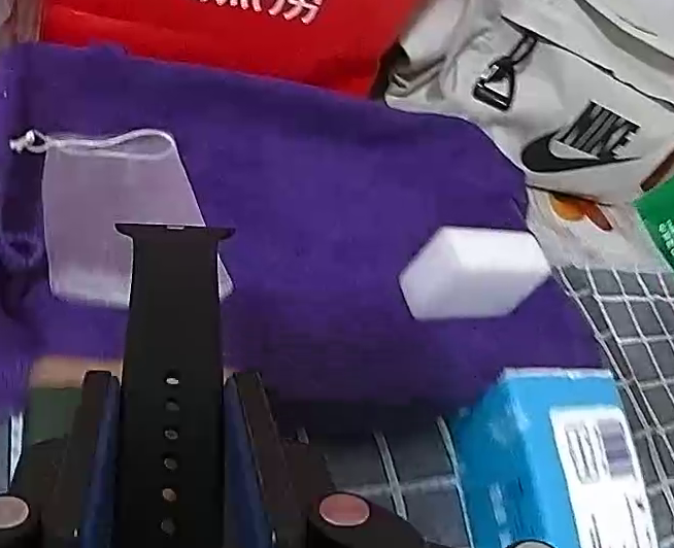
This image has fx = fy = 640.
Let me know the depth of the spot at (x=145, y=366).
The depth is 12.1 cm.
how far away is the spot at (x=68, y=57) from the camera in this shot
The spot at (x=68, y=57) sits about 31.6 cm away.
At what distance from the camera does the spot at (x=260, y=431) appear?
It's 10.0 cm away.
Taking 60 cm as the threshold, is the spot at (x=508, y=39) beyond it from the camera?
no
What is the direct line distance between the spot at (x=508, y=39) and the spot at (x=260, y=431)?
Close to 41.1 cm.
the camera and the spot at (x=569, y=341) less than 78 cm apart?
yes
